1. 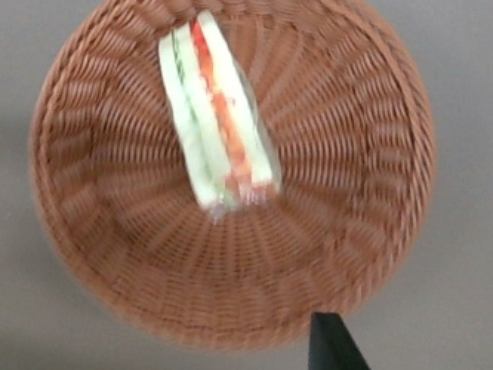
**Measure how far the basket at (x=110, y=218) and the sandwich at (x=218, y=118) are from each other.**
151 mm

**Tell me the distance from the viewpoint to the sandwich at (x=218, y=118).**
366 mm

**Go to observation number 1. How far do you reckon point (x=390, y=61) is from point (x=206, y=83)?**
130 mm

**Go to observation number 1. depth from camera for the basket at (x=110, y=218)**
462 mm

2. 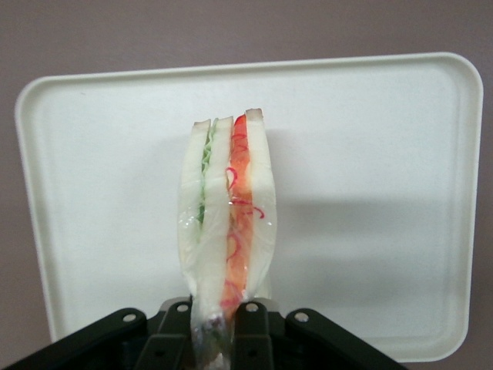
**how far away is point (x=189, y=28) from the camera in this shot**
246 mm

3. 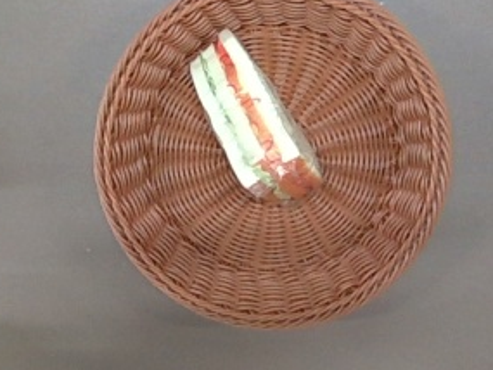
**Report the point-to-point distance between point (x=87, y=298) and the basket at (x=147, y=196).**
124 mm

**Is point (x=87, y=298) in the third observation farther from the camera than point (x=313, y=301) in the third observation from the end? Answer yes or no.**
Yes

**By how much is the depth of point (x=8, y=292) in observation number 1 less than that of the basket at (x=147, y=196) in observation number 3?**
110 mm

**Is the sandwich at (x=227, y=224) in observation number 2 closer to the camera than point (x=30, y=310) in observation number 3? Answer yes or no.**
Yes

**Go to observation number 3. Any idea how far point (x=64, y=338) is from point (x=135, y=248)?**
143 mm

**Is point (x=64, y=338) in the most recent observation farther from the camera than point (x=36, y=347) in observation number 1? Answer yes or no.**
Yes

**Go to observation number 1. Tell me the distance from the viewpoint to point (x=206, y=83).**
380 mm

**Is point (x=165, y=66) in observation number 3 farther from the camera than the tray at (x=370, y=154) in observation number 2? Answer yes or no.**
Yes

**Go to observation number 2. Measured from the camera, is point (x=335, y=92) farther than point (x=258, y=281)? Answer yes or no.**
Yes

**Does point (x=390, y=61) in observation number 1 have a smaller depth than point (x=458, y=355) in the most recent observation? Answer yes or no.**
Yes

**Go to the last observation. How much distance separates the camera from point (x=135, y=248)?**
575 mm

